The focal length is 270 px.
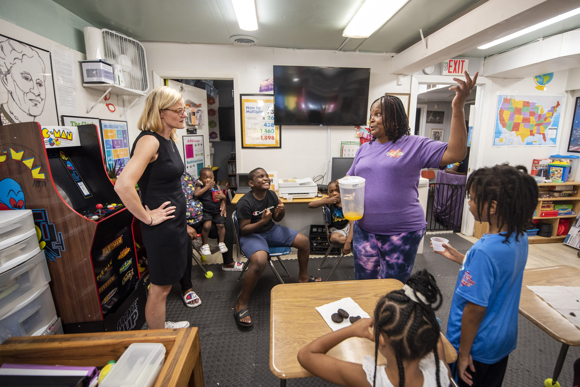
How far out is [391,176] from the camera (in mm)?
1542

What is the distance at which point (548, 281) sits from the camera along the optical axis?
1.46 meters

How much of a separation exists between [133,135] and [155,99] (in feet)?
7.35

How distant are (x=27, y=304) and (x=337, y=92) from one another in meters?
3.49

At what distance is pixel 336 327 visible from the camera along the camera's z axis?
1.12 meters

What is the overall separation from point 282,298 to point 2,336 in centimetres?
131

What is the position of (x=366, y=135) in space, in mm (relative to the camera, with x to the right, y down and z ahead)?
(1061, -812, 3795)

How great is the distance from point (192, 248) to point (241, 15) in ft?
7.57

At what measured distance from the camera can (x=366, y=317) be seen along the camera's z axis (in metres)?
1.18

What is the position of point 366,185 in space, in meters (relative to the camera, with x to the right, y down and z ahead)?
(0.46, -0.05, 1.64)

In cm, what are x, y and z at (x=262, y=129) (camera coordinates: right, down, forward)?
(-37, -86, 366)

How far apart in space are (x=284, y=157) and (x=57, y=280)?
2.73 metres

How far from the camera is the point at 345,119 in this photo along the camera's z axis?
366cm

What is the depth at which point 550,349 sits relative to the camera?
6.47 ft

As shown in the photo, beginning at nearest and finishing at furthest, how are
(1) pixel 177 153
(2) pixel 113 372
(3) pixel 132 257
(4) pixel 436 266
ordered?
(2) pixel 113 372, (1) pixel 177 153, (3) pixel 132 257, (4) pixel 436 266

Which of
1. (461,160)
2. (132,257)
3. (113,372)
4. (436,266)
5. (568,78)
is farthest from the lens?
(568,78)

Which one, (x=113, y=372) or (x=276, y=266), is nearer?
(x=113, y=372)

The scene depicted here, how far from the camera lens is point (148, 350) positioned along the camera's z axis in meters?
0.89

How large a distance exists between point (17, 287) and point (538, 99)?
587 centimetres

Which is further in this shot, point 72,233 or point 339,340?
point 72,233

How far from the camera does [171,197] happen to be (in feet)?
5.32

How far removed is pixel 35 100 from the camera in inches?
81.0

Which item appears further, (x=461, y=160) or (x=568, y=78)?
(x=568, y=78)
